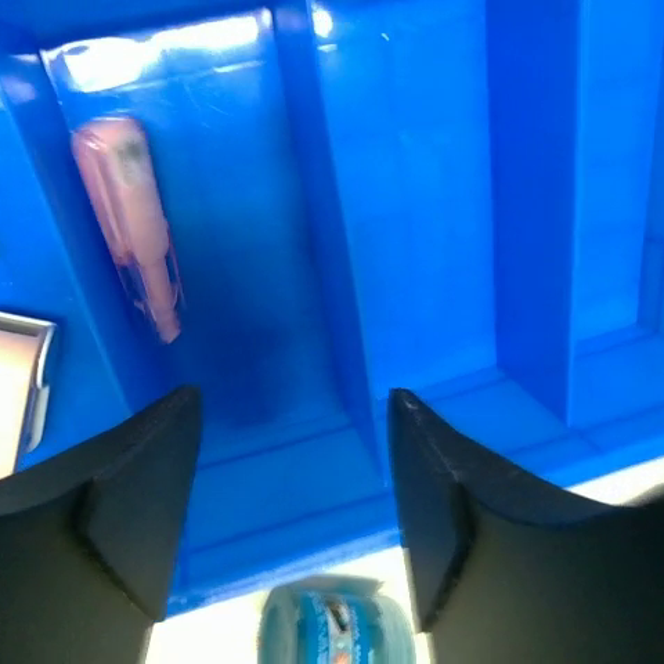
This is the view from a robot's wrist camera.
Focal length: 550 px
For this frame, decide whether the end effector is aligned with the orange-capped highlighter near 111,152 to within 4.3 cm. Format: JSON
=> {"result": false}
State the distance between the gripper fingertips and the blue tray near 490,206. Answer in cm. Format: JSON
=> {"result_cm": 14.1}
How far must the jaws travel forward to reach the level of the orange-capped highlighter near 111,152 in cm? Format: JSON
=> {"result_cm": 7.8}
